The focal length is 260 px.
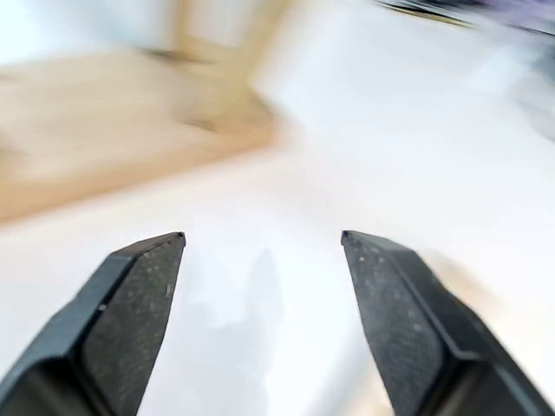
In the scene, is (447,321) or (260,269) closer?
(447,321)

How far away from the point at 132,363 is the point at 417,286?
0.236 ft

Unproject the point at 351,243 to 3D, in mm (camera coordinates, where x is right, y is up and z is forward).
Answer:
(28, -7, 93)

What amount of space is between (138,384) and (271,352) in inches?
2.92

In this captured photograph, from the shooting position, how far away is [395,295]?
6.6 cm

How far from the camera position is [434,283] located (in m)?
0.06

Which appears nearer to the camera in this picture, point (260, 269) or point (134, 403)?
point (134, 403)

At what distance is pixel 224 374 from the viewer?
4.74 inches

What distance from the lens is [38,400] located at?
46mm

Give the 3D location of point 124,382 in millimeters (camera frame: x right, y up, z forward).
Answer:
(-35, -38, 63)

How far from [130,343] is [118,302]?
12 mm

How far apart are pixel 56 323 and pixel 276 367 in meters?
0.10

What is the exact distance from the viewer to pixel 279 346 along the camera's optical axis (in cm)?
13.3

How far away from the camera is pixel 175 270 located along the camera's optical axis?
0.310ft

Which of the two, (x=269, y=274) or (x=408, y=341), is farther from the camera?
(x=269, y=274)

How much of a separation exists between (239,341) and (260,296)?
2.6 cm

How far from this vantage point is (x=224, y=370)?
121 millimetres

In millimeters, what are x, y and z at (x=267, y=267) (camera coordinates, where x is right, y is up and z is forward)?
(-2, -26, 156)

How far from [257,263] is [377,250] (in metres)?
0.09

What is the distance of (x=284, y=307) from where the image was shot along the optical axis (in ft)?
0.47

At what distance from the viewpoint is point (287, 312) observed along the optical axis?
0.14 m
